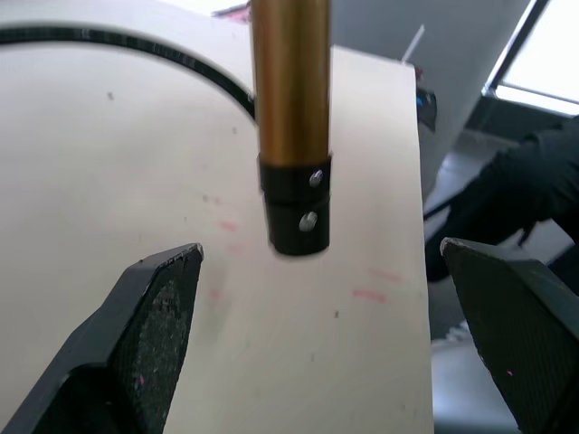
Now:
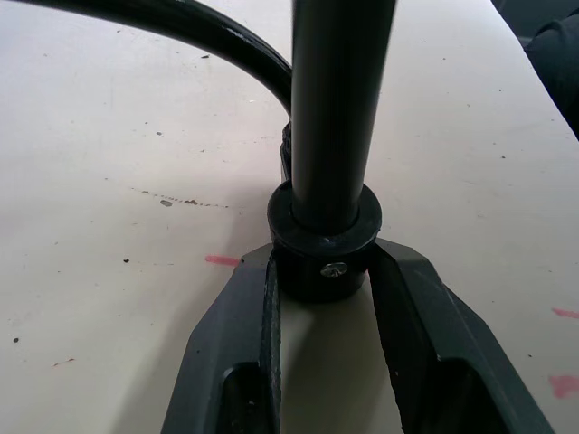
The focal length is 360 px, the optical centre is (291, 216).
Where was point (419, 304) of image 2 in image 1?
on the gripper
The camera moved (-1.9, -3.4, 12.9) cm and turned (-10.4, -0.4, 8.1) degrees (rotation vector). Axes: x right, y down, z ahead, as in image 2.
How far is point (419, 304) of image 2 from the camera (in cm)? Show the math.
Match in image 1: it moves with the camera, so can't triangulate
Depth ≈ 6.7 cm
